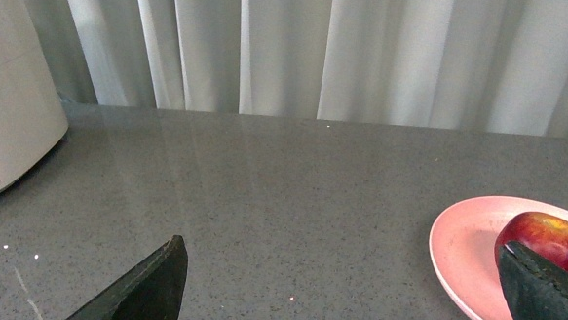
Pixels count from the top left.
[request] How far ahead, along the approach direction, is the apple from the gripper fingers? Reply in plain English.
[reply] The approach-axis offset between the TCP and the apple is 20.9 centimeters.
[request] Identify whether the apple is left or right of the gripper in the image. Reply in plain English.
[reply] To center on the apple, the arm must translate right.
